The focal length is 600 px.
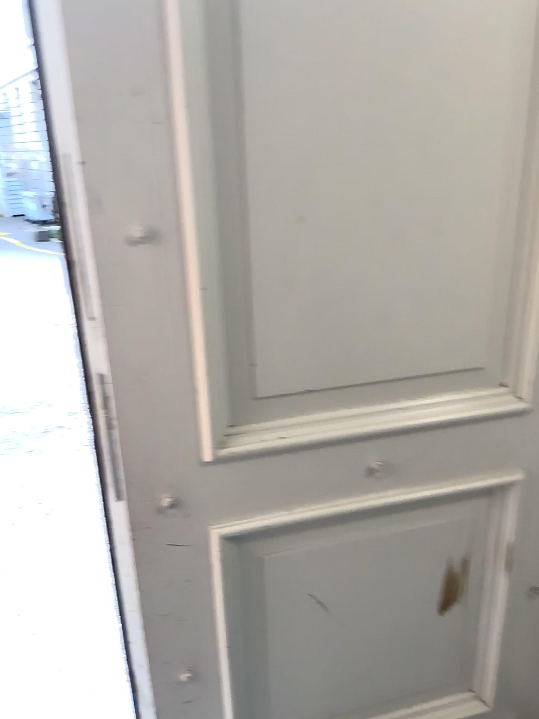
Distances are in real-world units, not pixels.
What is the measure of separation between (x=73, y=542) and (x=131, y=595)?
1.83m

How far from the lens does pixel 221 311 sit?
0.86 metres

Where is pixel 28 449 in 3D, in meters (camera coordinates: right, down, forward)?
(-1.41, 0.57, 3.50)

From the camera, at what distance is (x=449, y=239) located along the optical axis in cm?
91

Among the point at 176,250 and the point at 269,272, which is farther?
the point at 269,272

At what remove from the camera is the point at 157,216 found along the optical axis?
0.79 metres

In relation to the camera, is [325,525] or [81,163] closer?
[81,163]

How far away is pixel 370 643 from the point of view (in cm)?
115

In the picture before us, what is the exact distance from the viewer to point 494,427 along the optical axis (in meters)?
1.04

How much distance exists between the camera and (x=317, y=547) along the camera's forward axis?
3.41ft

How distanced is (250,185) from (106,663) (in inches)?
69.1

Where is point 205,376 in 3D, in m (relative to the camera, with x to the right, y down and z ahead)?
(-0.09, 0.04, 0.86)

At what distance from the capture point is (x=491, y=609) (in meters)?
1.19

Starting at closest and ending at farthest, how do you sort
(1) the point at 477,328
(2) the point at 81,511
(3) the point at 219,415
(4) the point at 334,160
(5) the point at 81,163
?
(5) the point at 81,163 → (4) the point at 334,160 → (3) the point at 219,415 → (1) the point at 477,328 → (2) the point at 81,511

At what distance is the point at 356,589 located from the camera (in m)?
1.09

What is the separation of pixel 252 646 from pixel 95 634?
4.17ft

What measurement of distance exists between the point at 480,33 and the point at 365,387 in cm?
53

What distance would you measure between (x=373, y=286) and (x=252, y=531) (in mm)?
440

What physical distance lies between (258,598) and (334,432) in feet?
1.13

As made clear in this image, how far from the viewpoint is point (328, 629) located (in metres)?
1.11

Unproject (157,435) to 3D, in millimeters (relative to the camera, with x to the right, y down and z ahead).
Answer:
(-164, 124, 884)

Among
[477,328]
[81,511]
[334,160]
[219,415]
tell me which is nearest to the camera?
[334,160]

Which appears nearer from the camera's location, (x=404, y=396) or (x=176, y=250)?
(x=176, y=250)
